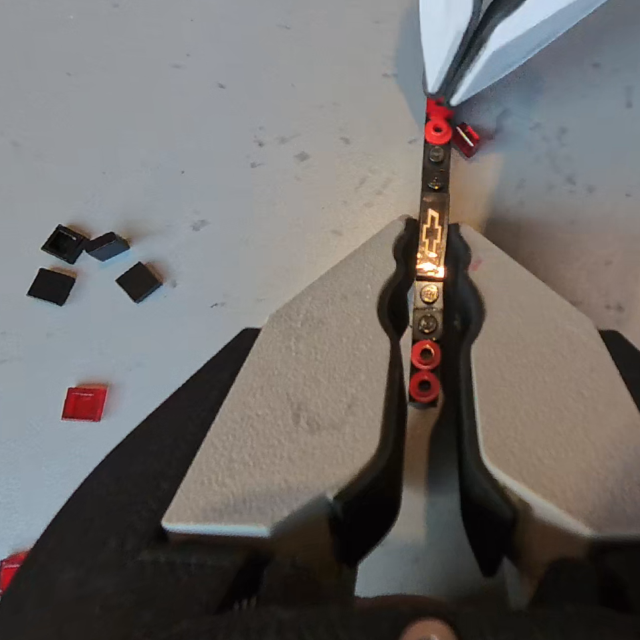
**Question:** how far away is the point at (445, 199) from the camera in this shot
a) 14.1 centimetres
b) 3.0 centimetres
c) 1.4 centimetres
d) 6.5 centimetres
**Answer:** a

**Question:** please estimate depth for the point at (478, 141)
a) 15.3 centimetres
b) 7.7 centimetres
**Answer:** a

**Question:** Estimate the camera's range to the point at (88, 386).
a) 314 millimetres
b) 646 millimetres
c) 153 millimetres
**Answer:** c

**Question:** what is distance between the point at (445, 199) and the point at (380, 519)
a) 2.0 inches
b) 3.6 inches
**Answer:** b

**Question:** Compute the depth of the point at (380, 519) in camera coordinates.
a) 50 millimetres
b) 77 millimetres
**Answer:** b

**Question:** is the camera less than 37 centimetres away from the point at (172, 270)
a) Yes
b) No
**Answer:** a

